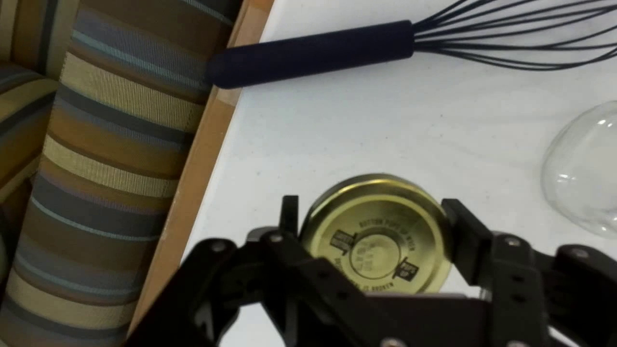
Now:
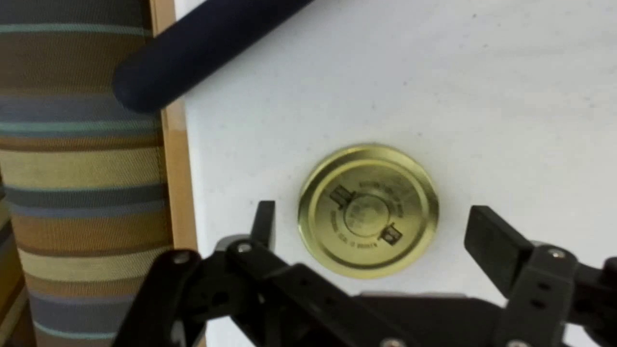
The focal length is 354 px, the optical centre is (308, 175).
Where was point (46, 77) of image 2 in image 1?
[139, 20]
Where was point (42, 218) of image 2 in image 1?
[81, 119]
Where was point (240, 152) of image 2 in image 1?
[266, 138]
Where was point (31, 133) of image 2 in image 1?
[106, 54]
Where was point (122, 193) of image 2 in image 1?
[154, 127]
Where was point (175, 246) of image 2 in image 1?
[181, 182]
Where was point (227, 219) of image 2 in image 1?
[236, 178]
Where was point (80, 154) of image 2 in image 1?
[137, 86]
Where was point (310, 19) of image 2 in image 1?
[349, 74]
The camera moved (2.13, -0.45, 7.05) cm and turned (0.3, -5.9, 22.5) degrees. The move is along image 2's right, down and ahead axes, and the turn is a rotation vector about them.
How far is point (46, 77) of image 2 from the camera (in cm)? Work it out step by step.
In image 1: (139, 20)
Lens distortion: small
Without the rotation = (139, 20) rotated by (-0.3, 5.9, -22.5) degrees = (138, 95)
Shift in x = 138 - 46 = 92 px
Pixels from centre = 138 - 308 = -170 px
Depth = (focal length × move right - pixels from centre × move ahead) / shift = (354 × 2.13 - (-170) × 7.05) / 92 = (754.02 - (-1198.5)) / 92 = 1952.52 / 92 = 21.2 cm
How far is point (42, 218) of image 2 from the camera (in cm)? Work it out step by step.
In image 1: (81, 119)
Lens distortion: small
Without the rotation = (81, 119) rotated by (-0.3, 5.9, -22.5) degrees = (125, 203)
Shift in x = 125 - 42 = 83 px
Pixels from centre = 125 - 308 = -183 px
Depth = (focal length × move right - pixels from centre × move ahead) / shift = (354 × 2.13 - (-183) × 7.05) / 83 = (754.02 - (-1290.15)) / 83 = 2044.17 / 83 = 24.6 cm
